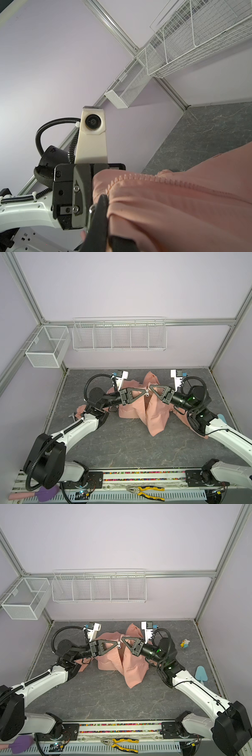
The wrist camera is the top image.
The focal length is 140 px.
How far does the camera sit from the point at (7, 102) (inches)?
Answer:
22.7in
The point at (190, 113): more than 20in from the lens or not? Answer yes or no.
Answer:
yes
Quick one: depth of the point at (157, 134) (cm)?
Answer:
83.5cm
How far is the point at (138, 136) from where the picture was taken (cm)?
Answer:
79.5cm
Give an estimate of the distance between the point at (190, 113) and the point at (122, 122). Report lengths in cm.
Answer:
35.1cm
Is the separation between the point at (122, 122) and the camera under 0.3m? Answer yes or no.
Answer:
no
